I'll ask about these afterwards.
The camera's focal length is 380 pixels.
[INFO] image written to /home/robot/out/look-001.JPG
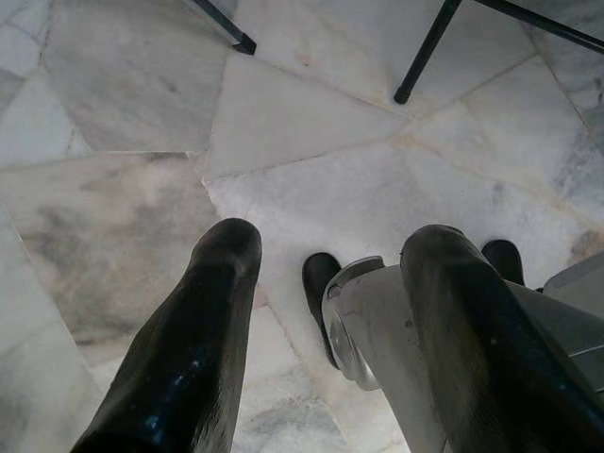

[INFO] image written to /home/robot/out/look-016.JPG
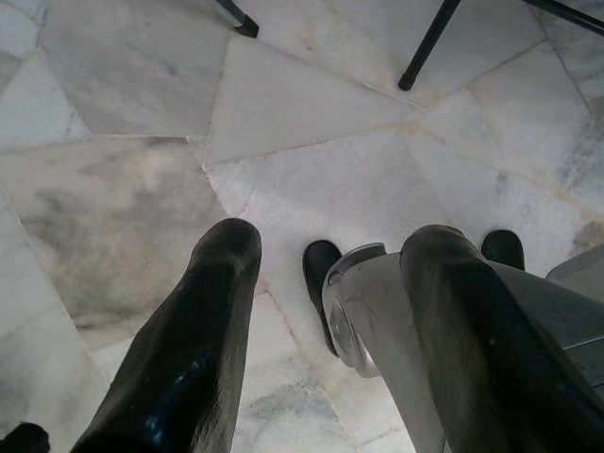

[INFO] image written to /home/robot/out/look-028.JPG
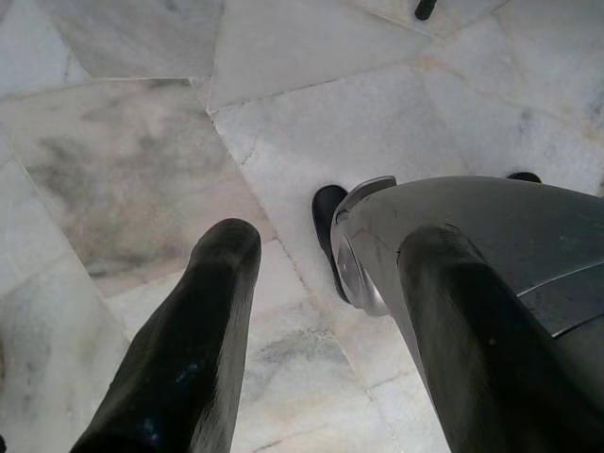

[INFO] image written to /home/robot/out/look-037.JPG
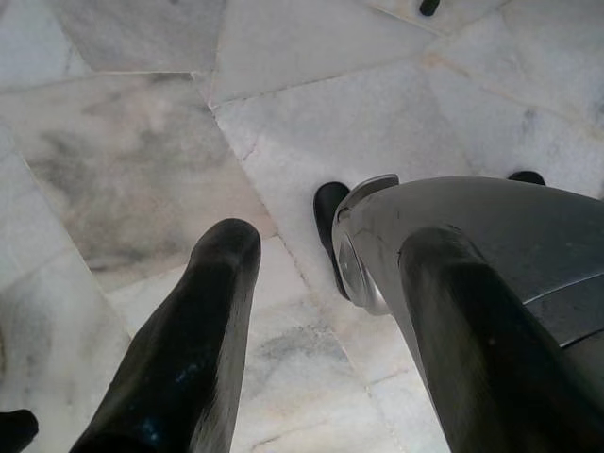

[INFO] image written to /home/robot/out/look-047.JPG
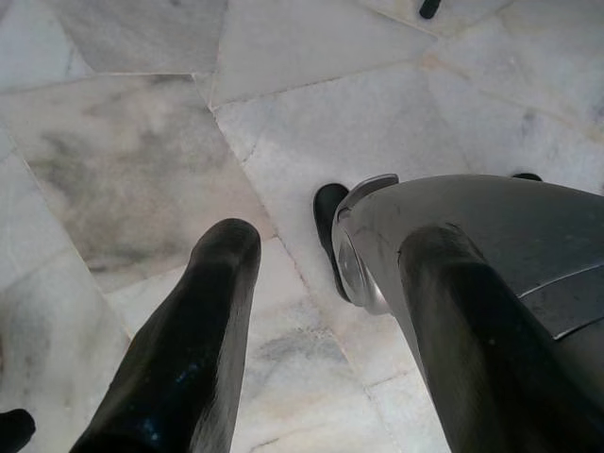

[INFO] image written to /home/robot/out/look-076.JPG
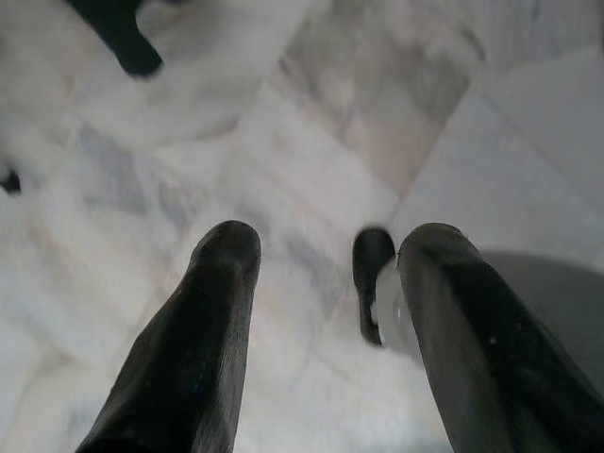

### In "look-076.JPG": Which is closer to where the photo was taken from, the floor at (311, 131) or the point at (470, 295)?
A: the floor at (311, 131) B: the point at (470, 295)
B

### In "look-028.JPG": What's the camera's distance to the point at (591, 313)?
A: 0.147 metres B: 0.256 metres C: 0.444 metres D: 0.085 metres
D

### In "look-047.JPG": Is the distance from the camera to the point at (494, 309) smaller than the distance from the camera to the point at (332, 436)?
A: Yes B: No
A

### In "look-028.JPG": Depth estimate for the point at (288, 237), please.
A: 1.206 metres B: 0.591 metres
B

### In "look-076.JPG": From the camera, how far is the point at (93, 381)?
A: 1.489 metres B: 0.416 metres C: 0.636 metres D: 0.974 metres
C

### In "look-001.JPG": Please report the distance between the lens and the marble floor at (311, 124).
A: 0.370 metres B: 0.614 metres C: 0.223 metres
B

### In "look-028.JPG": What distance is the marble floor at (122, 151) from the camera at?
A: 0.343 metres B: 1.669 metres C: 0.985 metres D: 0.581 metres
D

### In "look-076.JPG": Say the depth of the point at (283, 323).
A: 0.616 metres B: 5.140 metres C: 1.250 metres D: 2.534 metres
A

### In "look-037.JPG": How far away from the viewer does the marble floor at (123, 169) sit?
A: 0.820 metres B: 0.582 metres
B

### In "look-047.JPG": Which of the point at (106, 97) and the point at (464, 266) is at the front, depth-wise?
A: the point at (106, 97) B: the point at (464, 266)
B

